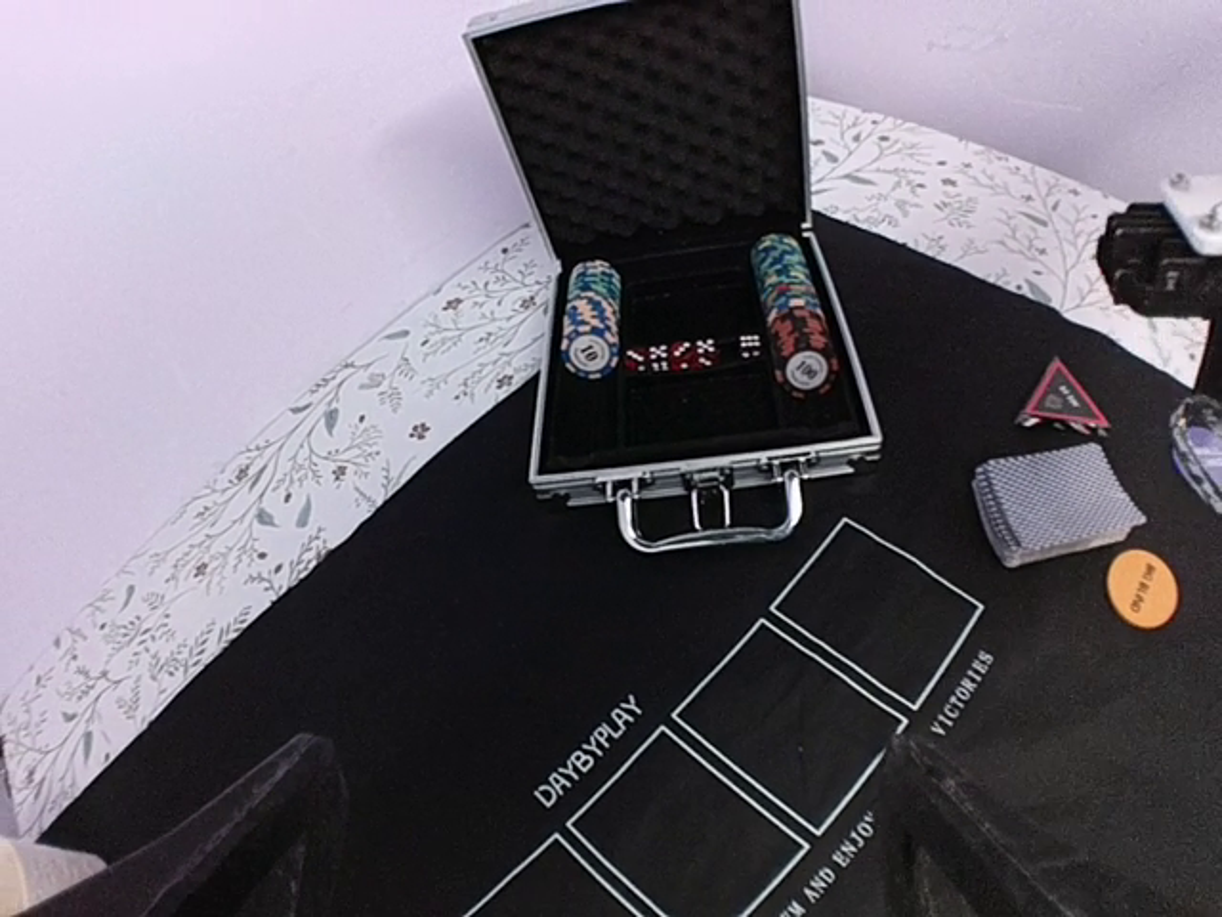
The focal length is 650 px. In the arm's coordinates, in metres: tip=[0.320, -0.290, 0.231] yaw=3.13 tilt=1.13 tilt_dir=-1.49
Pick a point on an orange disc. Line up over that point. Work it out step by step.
Orange disc: at (1142, 591)
Where the gripper would land: (703, 851)
Gap right in the picture ~ 0.260 m
Gap up in the picture ~ 0.089 m
Picture right, in the arm's axes = (cos(yaw), sin(yaw)) = (cos(3.13), sin(3.13)) = (-1.000, 0.012)
Picture up, in the arm's axes = (-sin(yaw), cos(yaw)) = (-0.012, -1.000)
Move = gap right * picture right + gap up * picture up = 0.260 * (-1.000, 0.012) + 0.089 * (-0.012, -1.000) = (-0.261, -0.086) m
New position = tip + move = (0.320, -0.290) + (-0.261, -0.086) = (0.059, -0.376) m
Distance to move = sqrt((-0.261)**2 + (-0.086)**2) = 0.275 m
Already lined up (within 0.02 m)? 0.275 >= 0.02, so no
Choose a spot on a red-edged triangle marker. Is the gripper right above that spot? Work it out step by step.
Red-edged triangle marker: at (1058, 402)
Where the gripper would land: (703, 851)
Gap right in the picture ~ 0.256 m
Gap up in the picture ~ 0.225 m
Picture right, in the arm's axes = (cos(yaw), sin(yaw)) = (cos(3.13), sin(3.13)) = (-1.000, 0.012)
Picture up, in the arm's axes = (-sin(yaw), cos(yaw)) = (-0.012, -1.000)
Move = gap right * picture right + gap up * picture up = 0.256 * (-1.000, 0.012) + 0.225 * (-0.012, -1.000) = (-0.259, -0.222) m
New position = tip + move = (0.320, -0.290) + (-0.259, -0.222) = (0.061, -0.512) m
Distance to move = sqrt((-0.259)**2 + (-0.222)**2) = 0.341 m
Lined up (within 0.02 m)? 0.341 >= 0.02, so no
